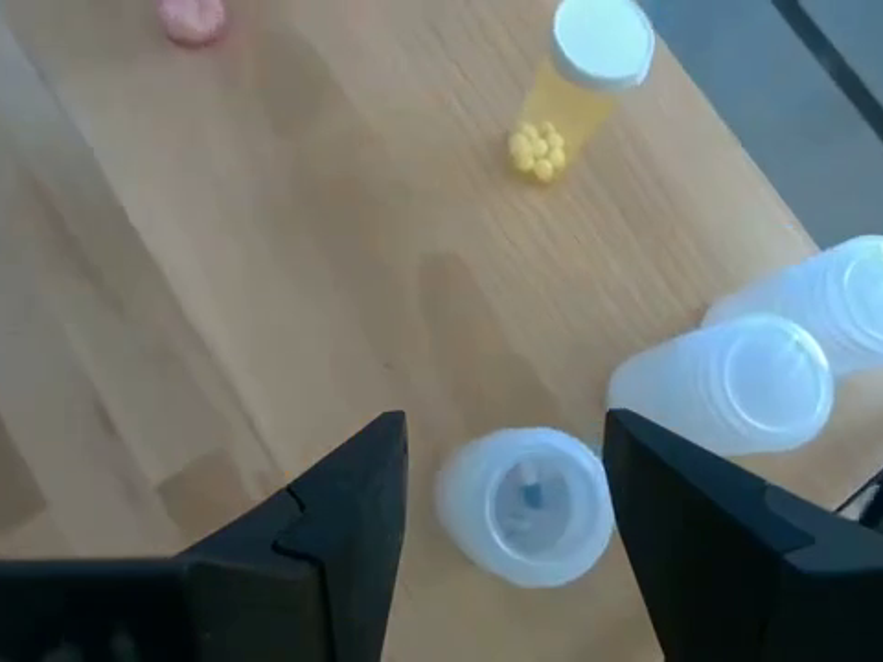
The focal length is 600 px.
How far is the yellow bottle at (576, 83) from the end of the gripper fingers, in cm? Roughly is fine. 9 cm.
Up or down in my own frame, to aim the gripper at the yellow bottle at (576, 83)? Up.
